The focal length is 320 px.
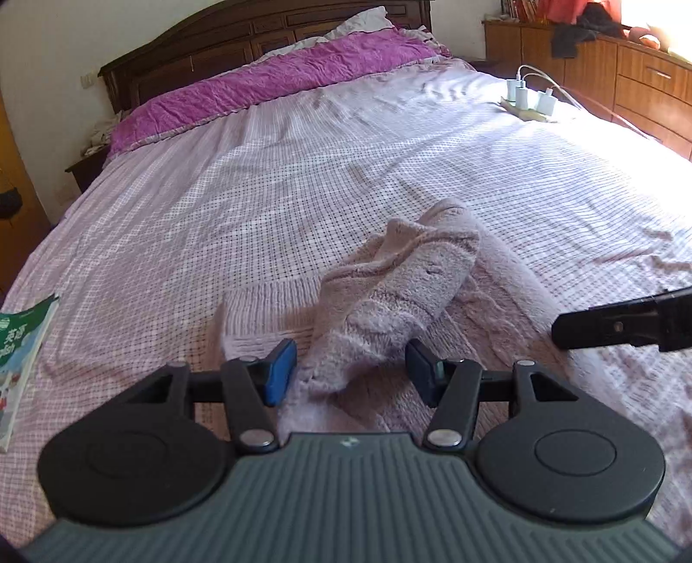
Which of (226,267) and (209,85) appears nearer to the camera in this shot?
(226,267)

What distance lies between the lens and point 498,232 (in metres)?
0.30

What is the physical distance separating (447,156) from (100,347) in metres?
0.53

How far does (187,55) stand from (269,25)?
1.679 feet

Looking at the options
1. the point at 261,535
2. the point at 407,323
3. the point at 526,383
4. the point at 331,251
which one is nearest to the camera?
the point at 261,535

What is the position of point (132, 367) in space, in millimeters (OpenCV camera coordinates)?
(-196, 91, 231)

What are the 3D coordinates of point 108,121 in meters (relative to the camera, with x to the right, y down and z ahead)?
(-1.492, -0.891, 1.413)

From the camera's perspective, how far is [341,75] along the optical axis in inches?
49.54

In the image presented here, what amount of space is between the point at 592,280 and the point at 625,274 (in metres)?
0.05

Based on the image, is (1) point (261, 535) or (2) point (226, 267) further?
(2) point (226, 267)

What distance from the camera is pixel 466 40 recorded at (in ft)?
6.02

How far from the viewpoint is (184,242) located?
15.71 inches

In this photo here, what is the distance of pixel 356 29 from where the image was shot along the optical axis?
57.95 inches

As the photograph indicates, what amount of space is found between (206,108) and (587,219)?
1.33m

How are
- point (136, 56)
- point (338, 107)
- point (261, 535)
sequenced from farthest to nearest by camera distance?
point (136, 56) > point (338, 107) > point (261, 535)

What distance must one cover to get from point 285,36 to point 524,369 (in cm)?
203.1

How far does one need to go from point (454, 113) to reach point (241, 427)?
2.623ft

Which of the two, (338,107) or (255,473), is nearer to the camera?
(255,473)

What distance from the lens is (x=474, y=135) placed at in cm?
53.2

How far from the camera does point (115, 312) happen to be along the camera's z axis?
30.4cm

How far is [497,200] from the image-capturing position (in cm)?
34.6

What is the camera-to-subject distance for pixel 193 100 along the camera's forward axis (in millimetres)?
1104

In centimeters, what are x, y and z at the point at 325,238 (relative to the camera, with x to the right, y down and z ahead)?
(-2.7, -3.1, 34.6)
